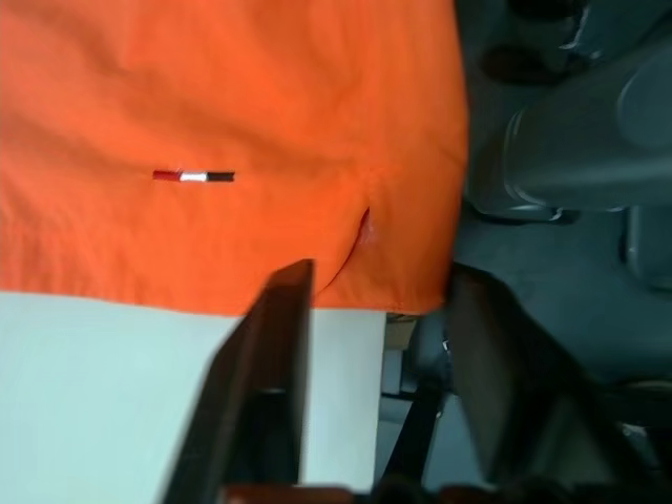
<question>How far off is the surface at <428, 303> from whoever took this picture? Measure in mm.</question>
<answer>104mm</answer>
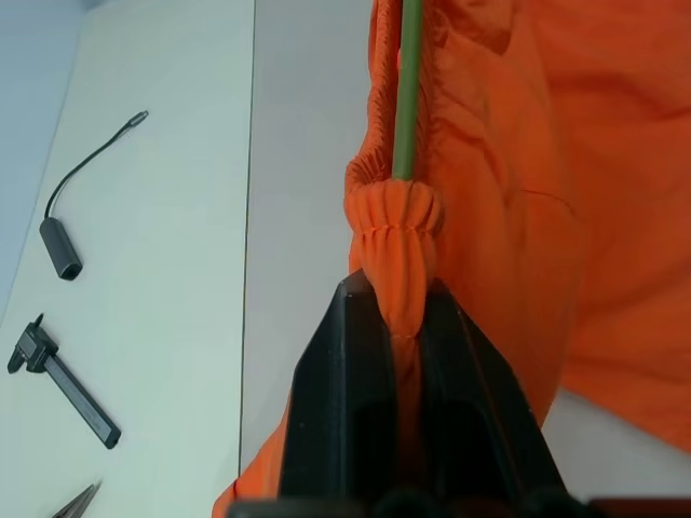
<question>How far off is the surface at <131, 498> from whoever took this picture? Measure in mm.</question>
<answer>325mm</answer>
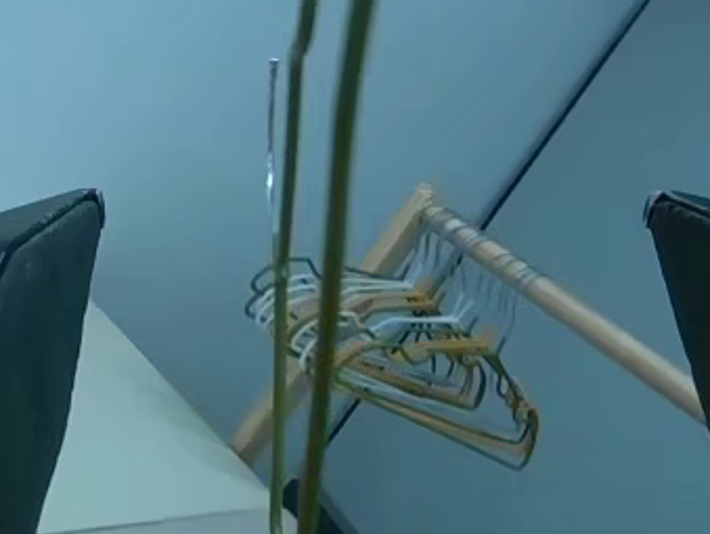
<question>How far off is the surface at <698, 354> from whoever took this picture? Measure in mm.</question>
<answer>100mm</answer>
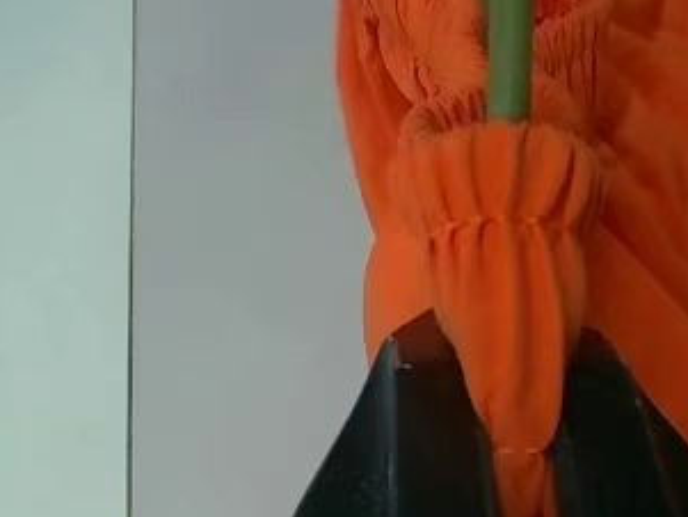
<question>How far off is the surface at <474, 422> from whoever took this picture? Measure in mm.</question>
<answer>70mm</answer>
